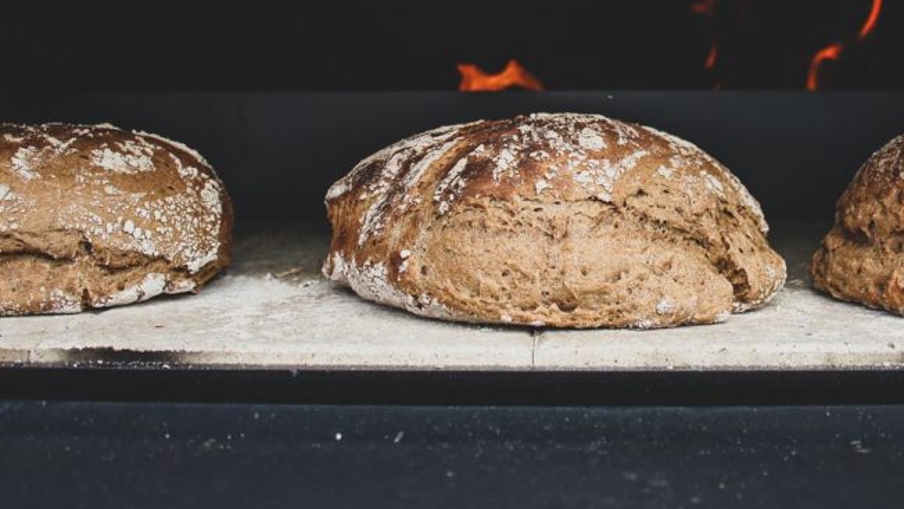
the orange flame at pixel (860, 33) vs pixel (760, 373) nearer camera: pixel (760, 373)
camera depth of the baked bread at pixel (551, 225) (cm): 61.1
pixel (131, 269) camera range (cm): 64.6
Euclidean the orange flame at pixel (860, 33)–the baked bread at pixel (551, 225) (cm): 37.9
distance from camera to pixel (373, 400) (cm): 56.2
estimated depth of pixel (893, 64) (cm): 90.5
